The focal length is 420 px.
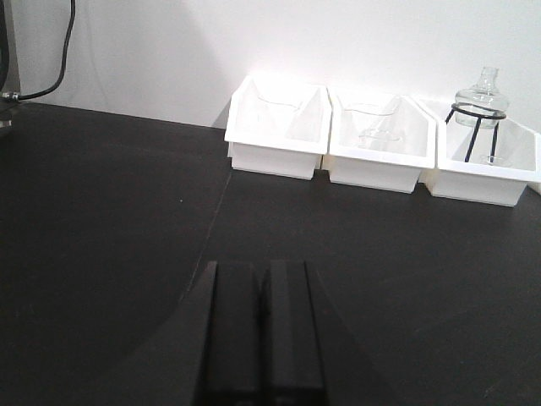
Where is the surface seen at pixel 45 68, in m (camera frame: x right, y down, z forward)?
(-0.422, -0.233, 0.835)

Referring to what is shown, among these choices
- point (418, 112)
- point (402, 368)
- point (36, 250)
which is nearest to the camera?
point (402, 368)

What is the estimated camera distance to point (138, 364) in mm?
72

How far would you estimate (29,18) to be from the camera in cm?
79.2

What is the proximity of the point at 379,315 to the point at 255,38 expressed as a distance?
1.865 ft

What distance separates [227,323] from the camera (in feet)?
0.295

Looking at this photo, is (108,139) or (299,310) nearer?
(299,310)

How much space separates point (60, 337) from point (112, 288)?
0.211ft

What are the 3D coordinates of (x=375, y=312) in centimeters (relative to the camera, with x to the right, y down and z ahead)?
(10.9, 11.8, 39.3)

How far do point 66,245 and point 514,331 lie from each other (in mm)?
442

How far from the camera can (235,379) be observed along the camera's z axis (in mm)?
76

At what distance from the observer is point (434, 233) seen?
0.548m

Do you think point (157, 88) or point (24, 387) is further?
point (157, 88)

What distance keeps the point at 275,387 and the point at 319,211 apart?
50.4 cm

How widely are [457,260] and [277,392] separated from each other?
0.484m

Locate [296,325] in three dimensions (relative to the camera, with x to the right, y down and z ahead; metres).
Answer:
(0.008, 0.029, 0.087)

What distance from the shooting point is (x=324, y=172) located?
699 mm

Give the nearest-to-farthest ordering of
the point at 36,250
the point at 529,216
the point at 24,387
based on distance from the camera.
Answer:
1. the point at 24,387
2. the point at 36,250
3. the point at 529,216

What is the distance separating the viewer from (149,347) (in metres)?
0.078

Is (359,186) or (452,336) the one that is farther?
(359,186)

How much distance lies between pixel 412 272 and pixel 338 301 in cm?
11.1

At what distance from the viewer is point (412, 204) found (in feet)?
2.041

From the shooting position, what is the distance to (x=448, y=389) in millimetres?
320
